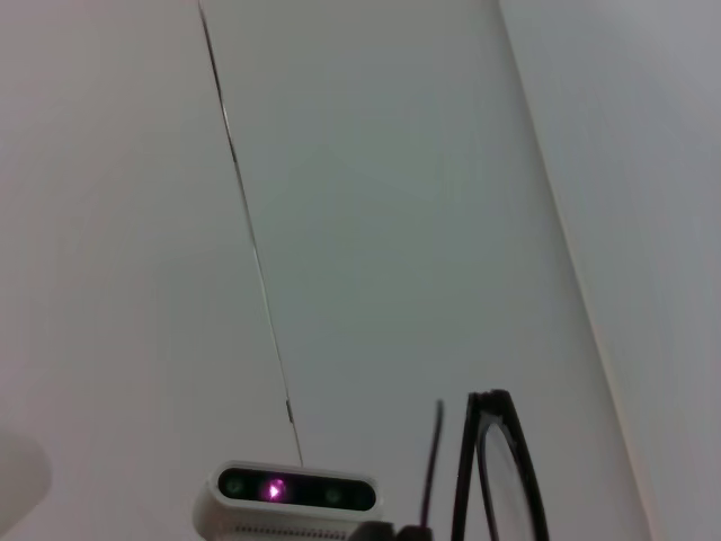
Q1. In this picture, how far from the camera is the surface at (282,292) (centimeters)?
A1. About 76.9 centimeters from the camera.

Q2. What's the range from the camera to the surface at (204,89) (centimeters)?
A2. The surface at (204,89) sits about 77.5 centimeters away.

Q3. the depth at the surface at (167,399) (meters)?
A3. Somewhere near 0.731 meters.

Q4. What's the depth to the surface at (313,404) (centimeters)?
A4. Roughly 75.8 centimeters.

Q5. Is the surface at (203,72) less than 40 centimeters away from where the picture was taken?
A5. No.

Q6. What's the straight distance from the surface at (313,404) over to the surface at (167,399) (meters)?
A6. Roughly 0.156 meters.

